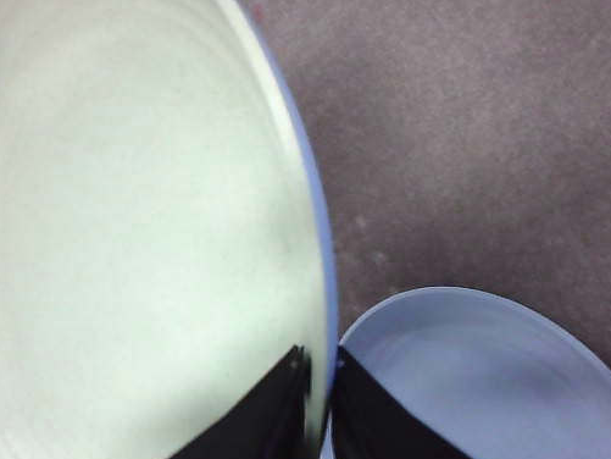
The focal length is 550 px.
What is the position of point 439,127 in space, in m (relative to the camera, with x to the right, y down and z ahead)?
(0.072, -0.054, 0.297)

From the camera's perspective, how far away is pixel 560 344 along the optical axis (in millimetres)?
242

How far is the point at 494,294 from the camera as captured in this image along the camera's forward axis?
277 millimetres

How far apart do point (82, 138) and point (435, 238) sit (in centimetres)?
19.2

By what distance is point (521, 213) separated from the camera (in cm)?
26.7

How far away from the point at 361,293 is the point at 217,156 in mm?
214

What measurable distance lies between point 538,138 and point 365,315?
129 mm

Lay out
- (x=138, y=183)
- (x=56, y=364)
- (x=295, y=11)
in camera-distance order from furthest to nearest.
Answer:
(x=295, y=11) > (x=56, y=364) > (x=138, y=183)

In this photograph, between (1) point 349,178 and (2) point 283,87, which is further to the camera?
(1) point 349,178

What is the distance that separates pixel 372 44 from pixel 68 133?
8.04 inches

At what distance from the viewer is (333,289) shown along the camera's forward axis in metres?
0.108

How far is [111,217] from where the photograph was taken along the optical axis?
6.89 inches

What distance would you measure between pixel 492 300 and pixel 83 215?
179 millimetres

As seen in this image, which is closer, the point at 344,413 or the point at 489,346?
the point at 344,413

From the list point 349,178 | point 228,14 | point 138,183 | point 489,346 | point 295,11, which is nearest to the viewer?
point 228,14

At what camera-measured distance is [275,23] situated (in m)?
0.392

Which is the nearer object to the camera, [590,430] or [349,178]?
[590,430]

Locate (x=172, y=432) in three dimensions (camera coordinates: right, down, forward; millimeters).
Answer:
(-42, 64, 173)

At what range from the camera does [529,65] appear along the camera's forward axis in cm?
26.1

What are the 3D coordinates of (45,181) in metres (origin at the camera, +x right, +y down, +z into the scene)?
(-0.086, -0.016, 0.187)

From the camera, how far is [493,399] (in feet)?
0.916

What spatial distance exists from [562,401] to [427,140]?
0.147 metres

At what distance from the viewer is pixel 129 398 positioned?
0.183m
